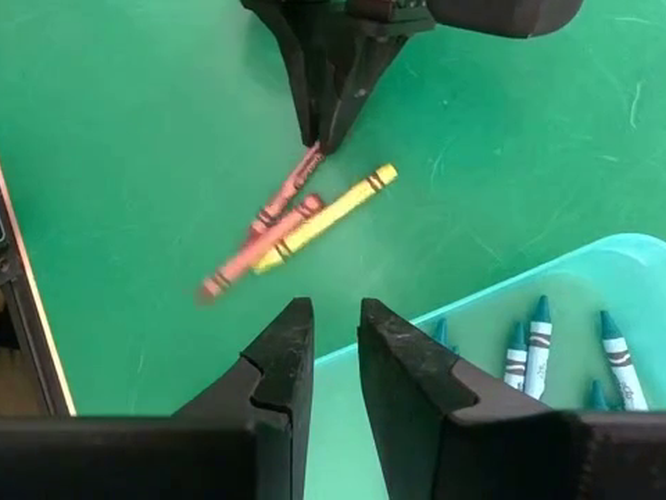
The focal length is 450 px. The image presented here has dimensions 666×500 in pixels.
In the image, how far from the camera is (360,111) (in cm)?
23.8

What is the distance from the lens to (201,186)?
0.856 ft

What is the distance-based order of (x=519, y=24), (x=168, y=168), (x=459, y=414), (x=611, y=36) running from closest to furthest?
(x=459, y=414) → (x=519, y=24) → (x=611, y=36) → (x=168, y=168)

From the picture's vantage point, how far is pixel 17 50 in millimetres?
298

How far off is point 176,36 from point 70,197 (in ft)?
0.403

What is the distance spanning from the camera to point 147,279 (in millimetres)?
261

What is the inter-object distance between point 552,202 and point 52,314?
29.4 cm

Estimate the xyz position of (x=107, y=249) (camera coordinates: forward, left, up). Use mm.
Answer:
(268, 139, 0)

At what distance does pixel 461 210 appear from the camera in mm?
233

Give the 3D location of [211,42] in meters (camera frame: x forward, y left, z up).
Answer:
(0.270, 0.074, 0.127)

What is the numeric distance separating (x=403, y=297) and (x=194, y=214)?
0.127 m

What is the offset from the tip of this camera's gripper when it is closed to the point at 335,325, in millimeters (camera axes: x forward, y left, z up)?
(128, 2, -22)

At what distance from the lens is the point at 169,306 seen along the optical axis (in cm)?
25.7

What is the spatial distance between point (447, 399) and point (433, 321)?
0.168 metres

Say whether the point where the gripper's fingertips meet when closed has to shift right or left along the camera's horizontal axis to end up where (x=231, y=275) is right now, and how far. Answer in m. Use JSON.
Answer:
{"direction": "left", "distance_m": 0.060}

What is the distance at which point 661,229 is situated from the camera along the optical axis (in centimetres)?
21.7

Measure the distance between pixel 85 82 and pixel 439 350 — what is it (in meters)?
0.302

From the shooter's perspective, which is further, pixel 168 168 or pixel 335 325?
pixel 168 168

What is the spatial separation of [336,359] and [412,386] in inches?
6.50

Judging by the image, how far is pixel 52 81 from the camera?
29.0cm

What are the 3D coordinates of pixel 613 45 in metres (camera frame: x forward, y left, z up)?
(0.229, -0.137, 0.100)

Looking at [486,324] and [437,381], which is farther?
[486,324]

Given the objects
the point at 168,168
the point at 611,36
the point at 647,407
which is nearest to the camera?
the point at 647,407

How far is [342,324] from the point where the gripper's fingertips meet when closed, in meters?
0.130

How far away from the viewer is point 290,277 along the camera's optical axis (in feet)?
0.805

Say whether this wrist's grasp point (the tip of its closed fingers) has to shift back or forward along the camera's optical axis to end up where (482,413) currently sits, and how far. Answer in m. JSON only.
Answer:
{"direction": "back", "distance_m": 0.050}

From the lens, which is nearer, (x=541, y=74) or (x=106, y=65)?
(x=541, y=74)
